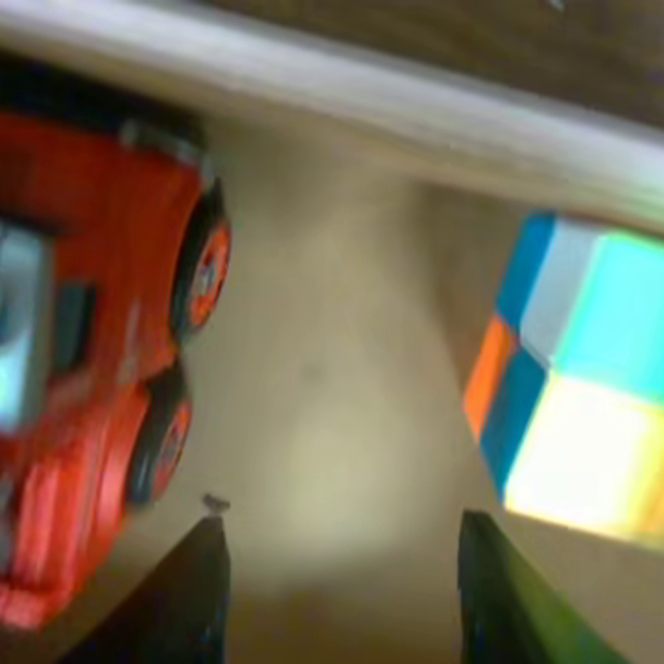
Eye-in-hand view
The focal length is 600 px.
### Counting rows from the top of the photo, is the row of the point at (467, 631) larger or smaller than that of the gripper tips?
larger

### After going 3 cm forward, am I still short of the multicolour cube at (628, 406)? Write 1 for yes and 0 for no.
0

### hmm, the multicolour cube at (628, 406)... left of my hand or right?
right

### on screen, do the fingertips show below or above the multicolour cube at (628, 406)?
below

